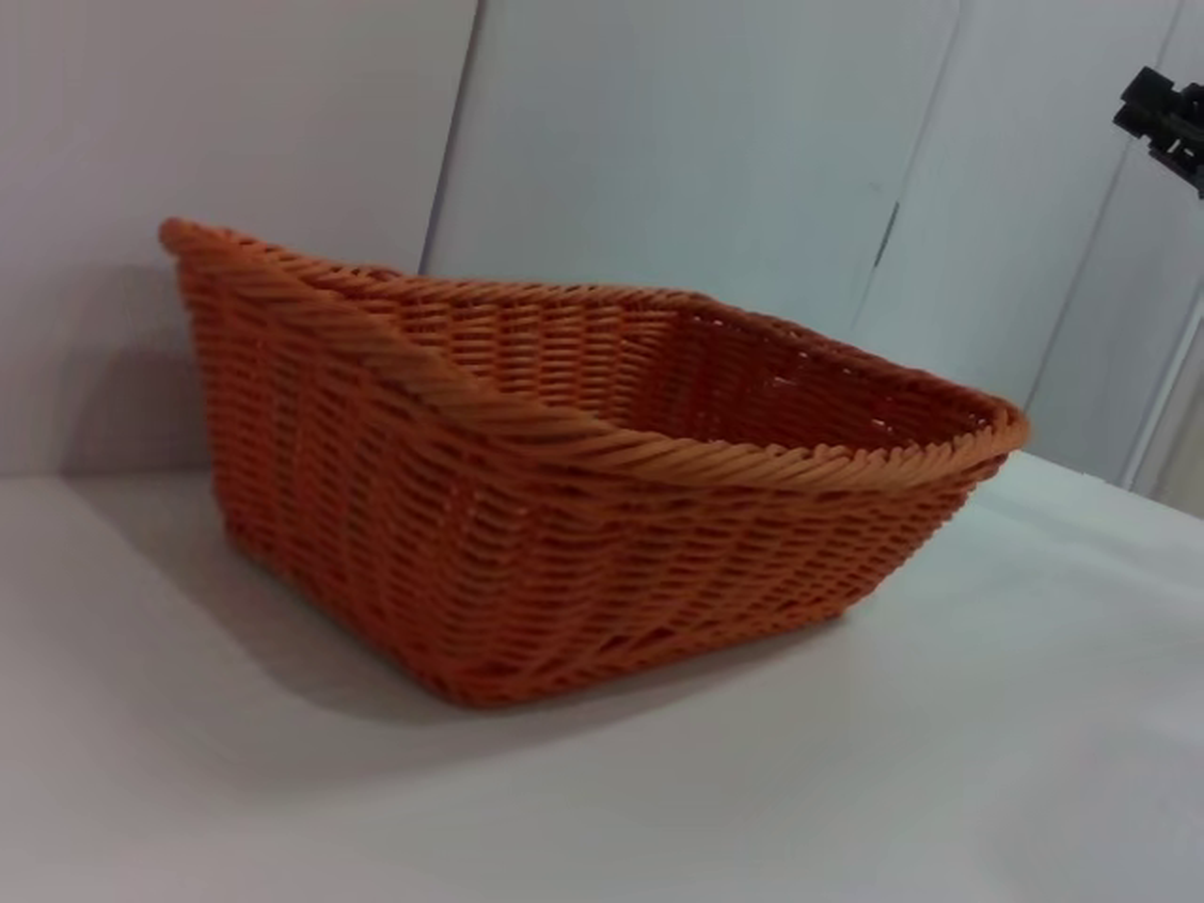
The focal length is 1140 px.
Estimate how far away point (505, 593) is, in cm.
32.0
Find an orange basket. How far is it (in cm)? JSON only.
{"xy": [567, 510], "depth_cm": 30.0}
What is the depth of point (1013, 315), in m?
1.075
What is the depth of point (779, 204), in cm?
72.4
